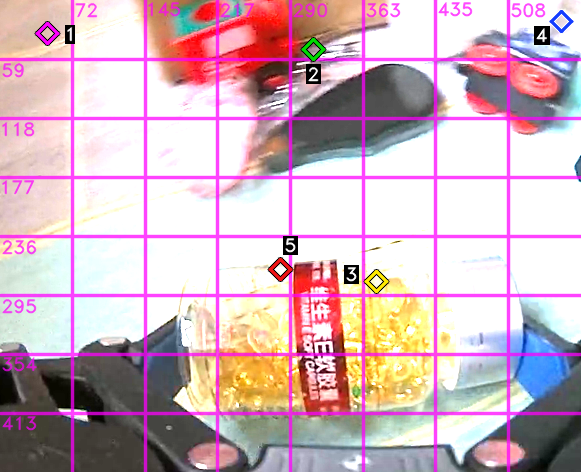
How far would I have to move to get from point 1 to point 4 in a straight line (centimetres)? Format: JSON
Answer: {"value_cm": 33.7}
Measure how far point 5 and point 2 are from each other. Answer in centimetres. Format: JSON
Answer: {"value_cm": 15.5}
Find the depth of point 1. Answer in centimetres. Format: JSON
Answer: {"value_cm": 27.9}
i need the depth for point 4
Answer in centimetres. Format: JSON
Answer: {"value_cm": 24.6}
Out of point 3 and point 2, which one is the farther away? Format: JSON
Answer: {"value": "point 2"}
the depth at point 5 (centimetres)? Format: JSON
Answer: {"value_cm": 12.9}
